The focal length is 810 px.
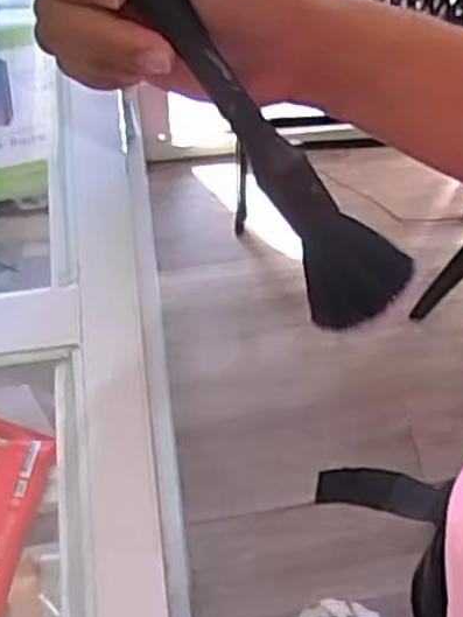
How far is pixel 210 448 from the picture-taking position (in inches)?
55.47

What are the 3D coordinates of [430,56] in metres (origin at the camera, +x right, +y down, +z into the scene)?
(0.091, -0.114, 0.354)

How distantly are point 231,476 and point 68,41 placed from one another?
3.757ft

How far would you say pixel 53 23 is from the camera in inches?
12.19

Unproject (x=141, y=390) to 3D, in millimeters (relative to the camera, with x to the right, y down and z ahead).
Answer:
(-37, 33, 346)

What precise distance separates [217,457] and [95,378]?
1.084 m

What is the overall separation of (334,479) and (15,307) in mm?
509

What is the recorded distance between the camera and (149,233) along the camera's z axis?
4.988 ft

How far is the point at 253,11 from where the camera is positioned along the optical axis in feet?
0.987

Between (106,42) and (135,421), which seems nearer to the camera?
(106,42)

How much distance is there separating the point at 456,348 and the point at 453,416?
6.05 inches

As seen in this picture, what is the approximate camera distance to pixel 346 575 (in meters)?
1.369

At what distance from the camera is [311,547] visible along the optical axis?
4.516 ft

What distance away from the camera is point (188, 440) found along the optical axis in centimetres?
140.8

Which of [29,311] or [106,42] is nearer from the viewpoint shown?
[106,42]

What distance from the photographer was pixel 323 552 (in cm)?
137.8

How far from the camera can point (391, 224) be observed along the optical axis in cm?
152.8

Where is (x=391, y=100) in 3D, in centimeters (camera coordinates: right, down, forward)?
(7.3, -9.4, 35.8)

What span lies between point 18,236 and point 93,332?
30.9 centimetres

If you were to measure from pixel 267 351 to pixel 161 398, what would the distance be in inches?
9.50
